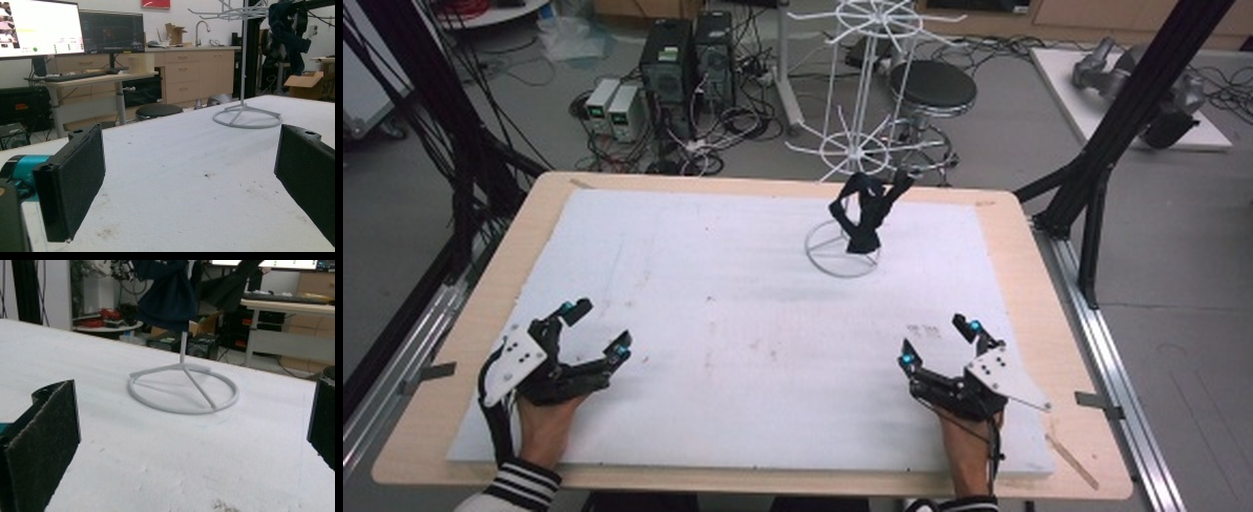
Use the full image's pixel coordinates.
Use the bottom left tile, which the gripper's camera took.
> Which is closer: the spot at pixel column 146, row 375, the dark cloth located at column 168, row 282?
the dark cloth located at column 168, row 282
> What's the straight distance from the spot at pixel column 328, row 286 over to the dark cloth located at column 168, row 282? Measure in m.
around 2.417 m
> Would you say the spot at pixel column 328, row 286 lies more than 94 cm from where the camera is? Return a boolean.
true
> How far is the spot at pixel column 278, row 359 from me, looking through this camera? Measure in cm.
around 275.1 cm
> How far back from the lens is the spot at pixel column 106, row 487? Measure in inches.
around 7.6 in
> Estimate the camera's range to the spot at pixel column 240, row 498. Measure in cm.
around 19.4 cm
